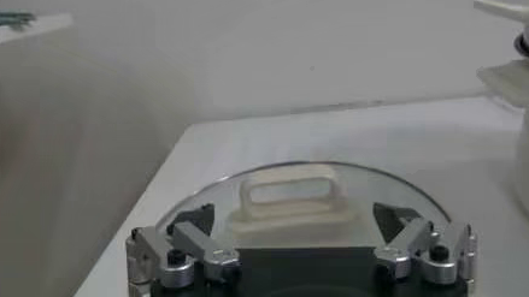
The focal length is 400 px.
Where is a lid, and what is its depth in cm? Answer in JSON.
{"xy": [293, 203], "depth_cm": 33.9}
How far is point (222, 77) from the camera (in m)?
0.66
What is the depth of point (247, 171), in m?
0.49
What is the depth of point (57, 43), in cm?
64.2
